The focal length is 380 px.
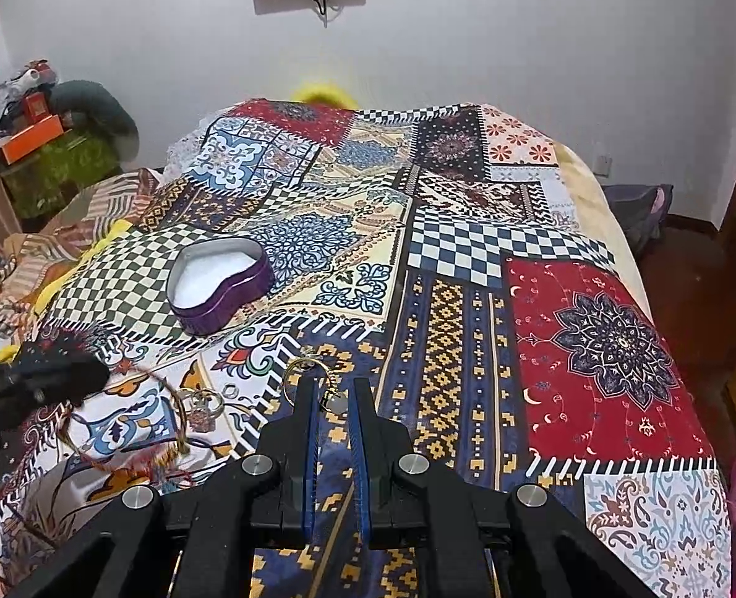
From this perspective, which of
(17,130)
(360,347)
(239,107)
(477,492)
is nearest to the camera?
(477,492)

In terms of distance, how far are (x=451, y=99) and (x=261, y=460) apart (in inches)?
59.81

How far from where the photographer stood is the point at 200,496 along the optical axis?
0.215 feet

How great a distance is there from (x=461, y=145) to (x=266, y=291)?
20.61 inches

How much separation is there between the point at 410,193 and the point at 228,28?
1288 mm

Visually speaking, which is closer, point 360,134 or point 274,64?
point 360,134

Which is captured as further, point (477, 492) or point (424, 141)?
point (424, 141)

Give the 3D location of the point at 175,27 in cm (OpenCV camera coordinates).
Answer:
(-74.8, -112.0, 112.0)

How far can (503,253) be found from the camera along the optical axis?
34.2 centimetres

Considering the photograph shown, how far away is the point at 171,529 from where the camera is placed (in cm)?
5.9

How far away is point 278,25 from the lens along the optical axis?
1146 millimetres

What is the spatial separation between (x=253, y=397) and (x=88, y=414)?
0.511 ft

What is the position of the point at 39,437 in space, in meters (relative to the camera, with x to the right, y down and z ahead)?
(-0.269, 0.119, 0.215)

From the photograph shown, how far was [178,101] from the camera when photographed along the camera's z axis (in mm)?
1354

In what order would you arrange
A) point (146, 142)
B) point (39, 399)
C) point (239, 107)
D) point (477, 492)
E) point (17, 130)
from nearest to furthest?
point (477, 492) → point (39, 399) → point (239, 107) → point (17, 130) → point (146, 142)

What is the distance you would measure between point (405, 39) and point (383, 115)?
2.169 ft

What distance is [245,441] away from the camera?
0.19 m

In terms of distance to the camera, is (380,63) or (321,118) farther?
(380,63)

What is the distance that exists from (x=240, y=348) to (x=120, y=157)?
6.117ft

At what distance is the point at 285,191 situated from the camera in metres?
0.58

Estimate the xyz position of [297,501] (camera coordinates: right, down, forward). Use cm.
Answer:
(-1.4, 4.2, 7.1)

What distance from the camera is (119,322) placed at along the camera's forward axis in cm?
32.3

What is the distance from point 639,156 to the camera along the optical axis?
1330 millimetres
